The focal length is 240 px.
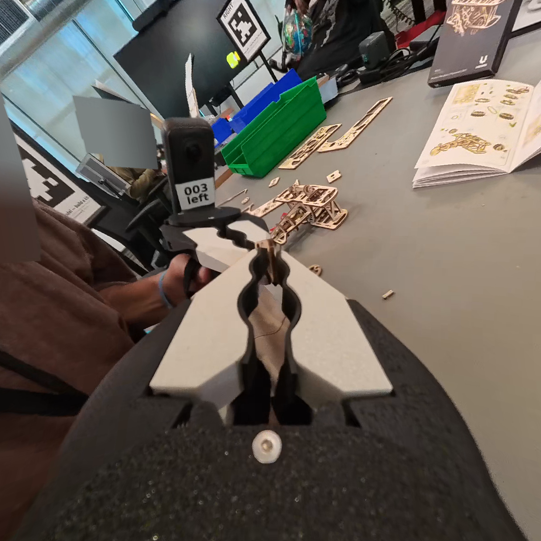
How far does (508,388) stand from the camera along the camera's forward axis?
15.0 centimetres

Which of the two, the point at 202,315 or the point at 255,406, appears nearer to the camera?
the point at 202,315

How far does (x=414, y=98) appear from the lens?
487 mm

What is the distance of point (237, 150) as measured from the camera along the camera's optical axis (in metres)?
0.84

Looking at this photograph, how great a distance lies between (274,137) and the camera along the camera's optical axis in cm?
67.9

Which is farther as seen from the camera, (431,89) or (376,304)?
(431,89)

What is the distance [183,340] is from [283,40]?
1.93 meters

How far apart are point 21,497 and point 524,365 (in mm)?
342

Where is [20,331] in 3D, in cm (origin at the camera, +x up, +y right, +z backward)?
(-5.5, -22.5, -21.9)

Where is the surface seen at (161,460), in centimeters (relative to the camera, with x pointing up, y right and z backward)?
(-3.7, -2.1, -4.6)

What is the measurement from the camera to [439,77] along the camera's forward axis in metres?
0.42

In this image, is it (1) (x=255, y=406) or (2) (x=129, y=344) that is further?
(2) (x=129, y=344)

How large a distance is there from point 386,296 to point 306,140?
62.6 cm

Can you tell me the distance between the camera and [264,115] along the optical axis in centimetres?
83.9

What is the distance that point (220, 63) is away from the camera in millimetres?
3437

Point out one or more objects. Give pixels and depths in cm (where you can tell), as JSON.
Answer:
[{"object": "green bin", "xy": [273, 138], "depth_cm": 67.8}, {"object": "black box", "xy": [472, 33], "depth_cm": 37.9}, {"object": "open booklet", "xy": [485, 138], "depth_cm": 27.8}, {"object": "partly built wooden model", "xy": [308, 207], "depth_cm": 37.8}, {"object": "small peg", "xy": [388, 294], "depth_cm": 23.7}, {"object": "wooden ring", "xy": [314, 269]}]

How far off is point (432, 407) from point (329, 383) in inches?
0.98

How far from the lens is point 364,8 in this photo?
4.229 ft
